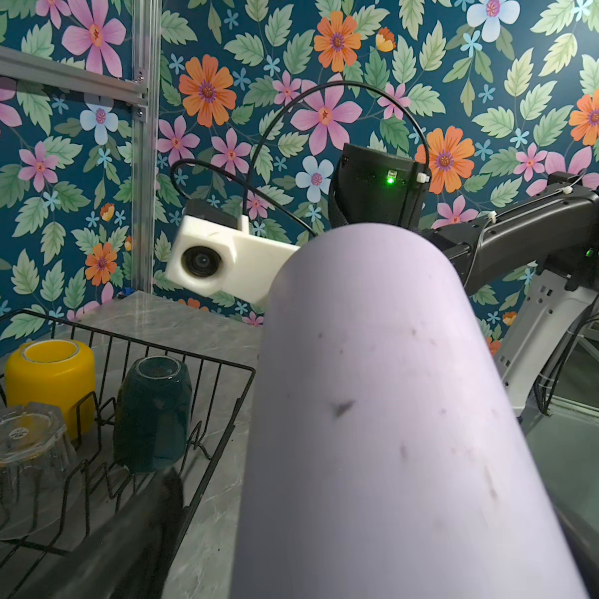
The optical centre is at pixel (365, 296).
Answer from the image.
**hey, could you tell me where the yellow mug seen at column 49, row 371 is compared to the gripper's fingertips? i'd like x, y, z in centimeters, with the camera's axes being x right, y down, z forward.**
(-32.8, 1.9, 27.5)

